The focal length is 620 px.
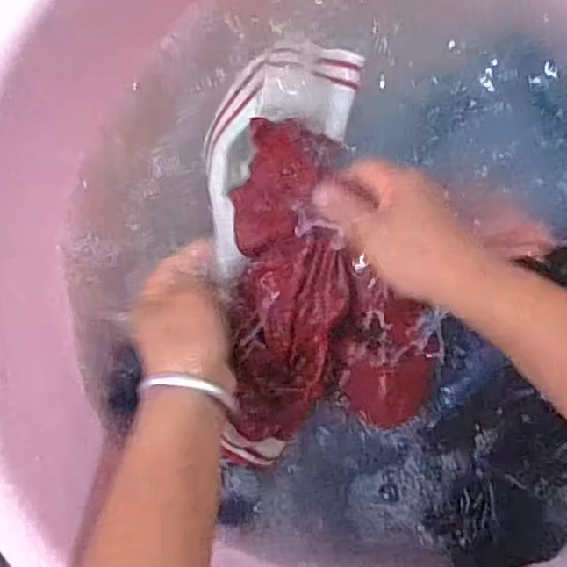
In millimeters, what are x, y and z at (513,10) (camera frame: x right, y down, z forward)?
(173, -204, 447)

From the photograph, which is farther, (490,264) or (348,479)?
(348,479)

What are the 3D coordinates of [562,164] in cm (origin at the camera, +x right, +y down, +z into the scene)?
(21.3, -9.1, 46.0)

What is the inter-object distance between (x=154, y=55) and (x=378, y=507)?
0.383 metres

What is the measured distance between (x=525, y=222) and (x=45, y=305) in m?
0.358

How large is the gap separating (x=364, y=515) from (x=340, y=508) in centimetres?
1.9

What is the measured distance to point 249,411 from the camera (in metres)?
0.450

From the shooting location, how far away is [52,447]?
413 millimetres

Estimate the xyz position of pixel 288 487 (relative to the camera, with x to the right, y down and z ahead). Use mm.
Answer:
(5, 153, 470)

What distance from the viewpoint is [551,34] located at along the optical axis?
0.446 metres

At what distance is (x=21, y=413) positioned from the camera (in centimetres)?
39.6

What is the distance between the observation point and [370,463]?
46.9cm

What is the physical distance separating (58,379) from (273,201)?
0.636 ft

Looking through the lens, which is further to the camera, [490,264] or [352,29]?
[352,29]

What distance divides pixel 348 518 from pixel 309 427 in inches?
2.99

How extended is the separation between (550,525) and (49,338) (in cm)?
38.7

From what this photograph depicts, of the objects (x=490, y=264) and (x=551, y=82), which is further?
(x=551, y=82)

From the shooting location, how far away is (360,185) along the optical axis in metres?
0.422

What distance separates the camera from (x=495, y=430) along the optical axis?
1.526 ft

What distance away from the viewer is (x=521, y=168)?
1.518 ft

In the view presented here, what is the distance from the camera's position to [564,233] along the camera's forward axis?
0.464 meters
